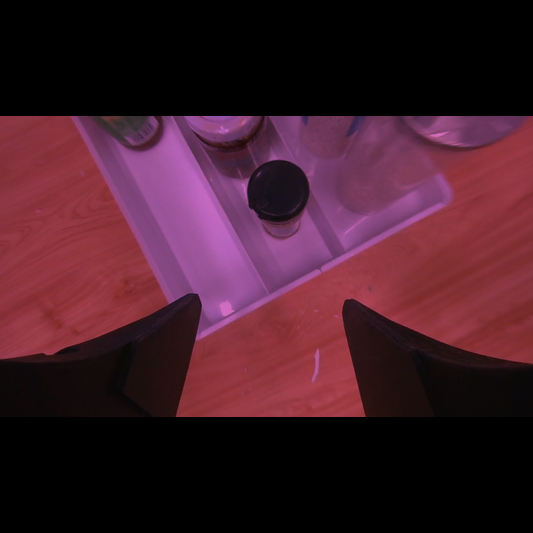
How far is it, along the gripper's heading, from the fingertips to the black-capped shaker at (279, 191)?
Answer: approximately 2.7 in
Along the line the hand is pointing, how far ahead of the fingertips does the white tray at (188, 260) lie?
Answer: approximately 4.2 in
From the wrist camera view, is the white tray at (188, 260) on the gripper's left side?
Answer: yes
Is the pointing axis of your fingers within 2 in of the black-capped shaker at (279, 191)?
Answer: yes
